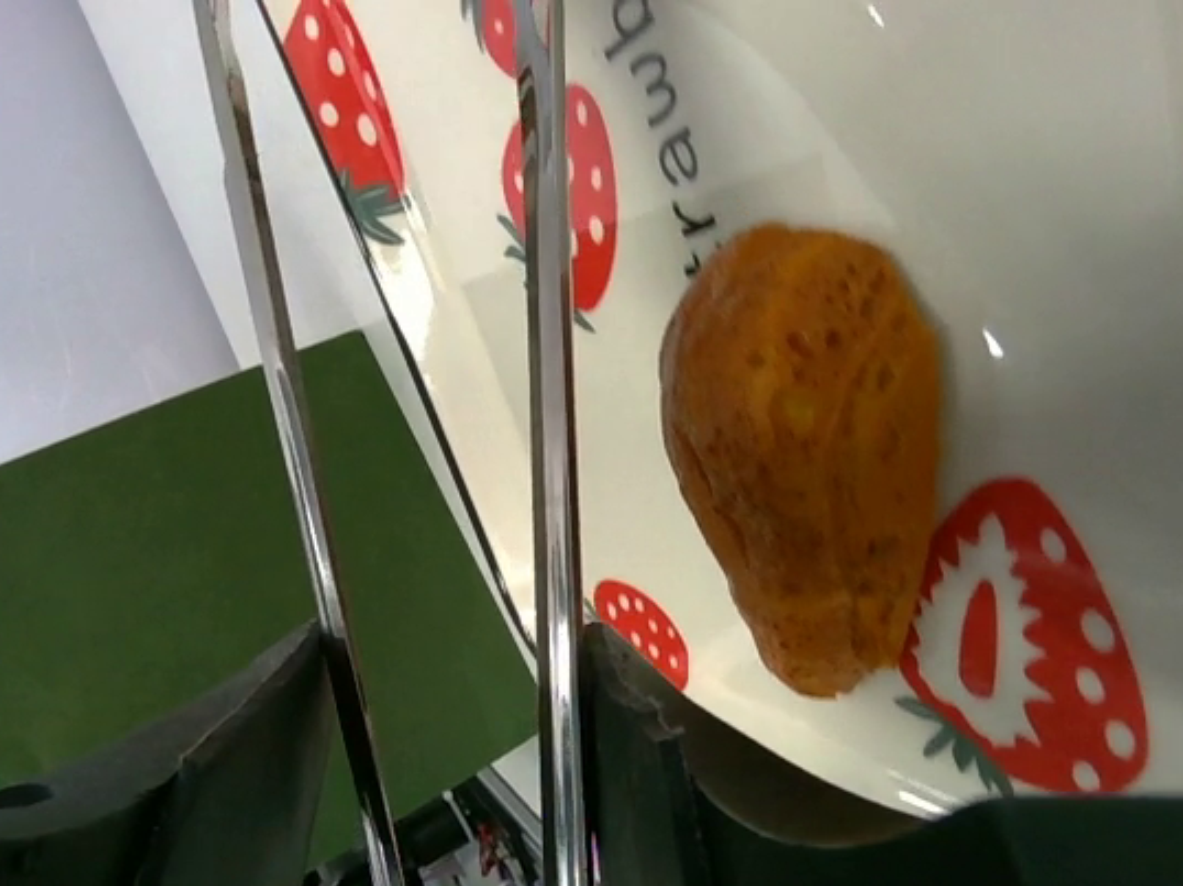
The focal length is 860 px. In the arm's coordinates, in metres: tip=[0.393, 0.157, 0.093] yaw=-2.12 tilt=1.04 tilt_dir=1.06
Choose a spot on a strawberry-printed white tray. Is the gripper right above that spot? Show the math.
Strawberry-printed white tray: pixel (1010, 144)
Spot straight below the gripper: (700, 519)
Error right in the picture ≈ 0.013 m
Error up in the picture ≈ 0.076 m
Picture right, in the arm's axes = (cos(yaw), sin(yaw)) = (cos(-2.12), sin(-2.12)) = (-0.522, -0.853)
Picture up, in the arm's axes = (-sin(yaw), cos(yaw)) = (0.853, -0.522)
Move = error right * picture right + error up * picture up = 0.013 * (-0.522, -0.853) + 0.076 * (0.853, -0.522) = (0.058, -0.051) m
Target = tip + move = (0.393, 0.157) + (0.058, -0.051) = (0.451, 0.106) m
Length of the move = sqrt(0.058^2 + (-0.051)^2) = 0.077 m
Lined up (within 0.02 m)? 0.077 >= 0.02, so no
